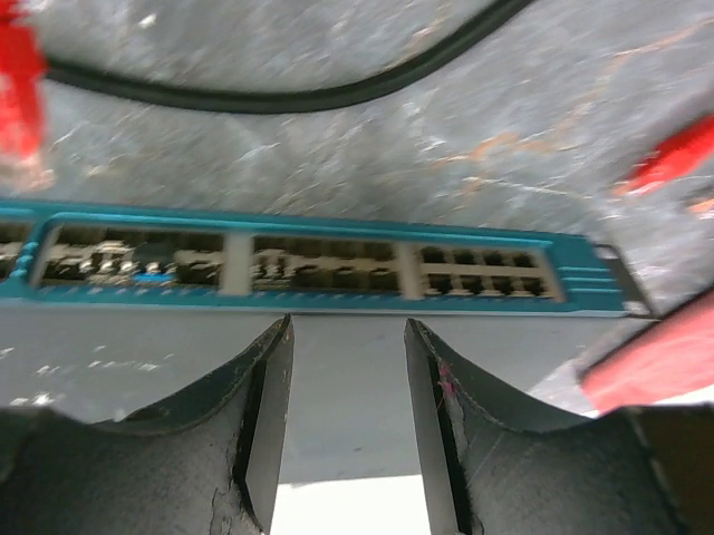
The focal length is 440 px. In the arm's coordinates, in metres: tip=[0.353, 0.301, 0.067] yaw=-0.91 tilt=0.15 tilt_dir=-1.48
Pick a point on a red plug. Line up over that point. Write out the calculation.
Red plug: pixel (687, 149)
Going straight down, the gripper lands at: (339, 264)
Offset right in the picture ≈ 0.131 m
Offset up in the picture ≈ 0.030 m
Picture right, in the arm's axes = (cos(yaw), sin(yaw)) = (cos(-0.91), sin(-0.91)) = (0.614, -0.790)
Picture up, in the arm's axes = (-sin(yaw), cos(yaw)) = (0.790, 0.614)
Move = offset right * picture right + offset up * picture up = 0.131 * (0.614, -0.790) + 0.030 * (0.790, 0.614) = (0.104, -0.085) m
New position = tip + move = (0.353, 0.301) + (0.104, -0.085) = (0.457, 0.216) m
Length of the move = sqrt(0.104^2 + (-0.085)^2) = 0.134 m
Lined up to begin with (within 0.02 m)? 0.134 >= 0.02, so no
